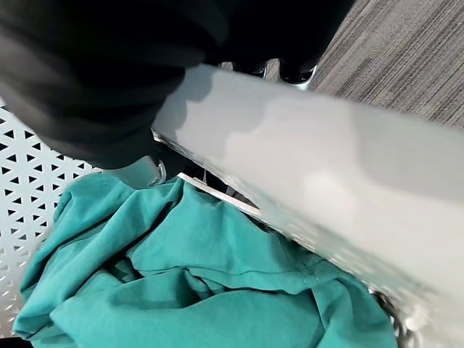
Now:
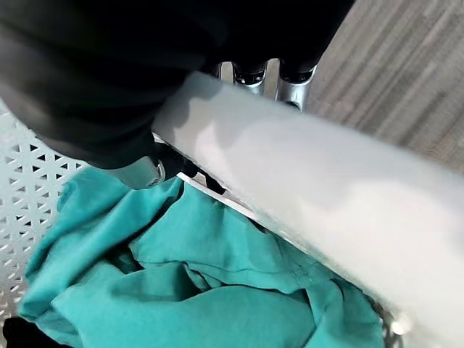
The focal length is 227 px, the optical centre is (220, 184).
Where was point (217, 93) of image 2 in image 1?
moved
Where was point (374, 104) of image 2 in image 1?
hidden
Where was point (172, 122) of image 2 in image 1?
moved
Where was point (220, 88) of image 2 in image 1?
moved
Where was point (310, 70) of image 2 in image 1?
on the gripper
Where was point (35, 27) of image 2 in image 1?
on the gripper
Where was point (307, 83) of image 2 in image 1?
on the gripper
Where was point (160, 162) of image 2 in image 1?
on the gripper
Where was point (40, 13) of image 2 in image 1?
on the gripper
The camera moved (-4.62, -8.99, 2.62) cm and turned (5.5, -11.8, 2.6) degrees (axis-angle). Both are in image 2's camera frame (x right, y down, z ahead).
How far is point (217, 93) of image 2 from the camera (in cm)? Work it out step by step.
In image 1: it moved, so can't triangulate
Depth ≈ 6.9 cm
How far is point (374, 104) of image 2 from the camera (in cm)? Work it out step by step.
In image 1: hidden, so can't triangulate
Depth ≈ 75.1 cm
